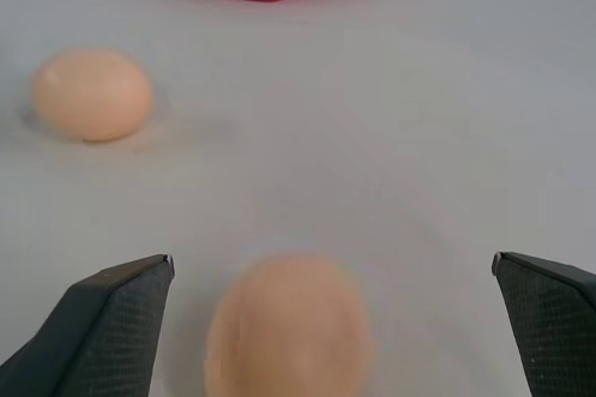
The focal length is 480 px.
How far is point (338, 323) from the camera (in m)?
0.14
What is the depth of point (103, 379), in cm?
6.8
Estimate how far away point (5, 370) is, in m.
0.06
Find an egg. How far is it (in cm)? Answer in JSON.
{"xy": [91, 94], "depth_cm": 19.5}
